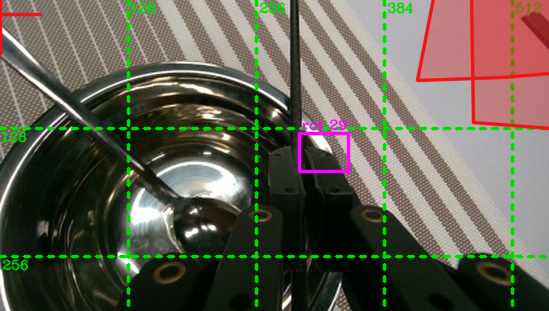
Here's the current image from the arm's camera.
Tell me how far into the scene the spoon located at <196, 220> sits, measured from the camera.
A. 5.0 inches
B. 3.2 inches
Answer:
A
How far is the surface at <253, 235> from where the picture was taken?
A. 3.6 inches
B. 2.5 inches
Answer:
B
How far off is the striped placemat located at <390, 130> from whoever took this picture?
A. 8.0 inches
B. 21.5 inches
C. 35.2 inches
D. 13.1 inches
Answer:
A
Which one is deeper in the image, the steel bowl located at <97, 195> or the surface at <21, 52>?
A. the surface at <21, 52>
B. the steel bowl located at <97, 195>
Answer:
B
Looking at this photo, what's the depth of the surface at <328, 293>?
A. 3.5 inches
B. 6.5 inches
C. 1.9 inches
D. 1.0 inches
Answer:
A
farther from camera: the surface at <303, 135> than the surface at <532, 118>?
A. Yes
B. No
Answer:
B
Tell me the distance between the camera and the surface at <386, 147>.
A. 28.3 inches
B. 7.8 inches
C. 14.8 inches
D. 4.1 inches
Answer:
B
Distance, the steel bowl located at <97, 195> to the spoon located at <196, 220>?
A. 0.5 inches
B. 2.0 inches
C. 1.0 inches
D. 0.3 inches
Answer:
B
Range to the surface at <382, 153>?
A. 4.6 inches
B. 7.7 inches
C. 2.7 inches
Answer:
B
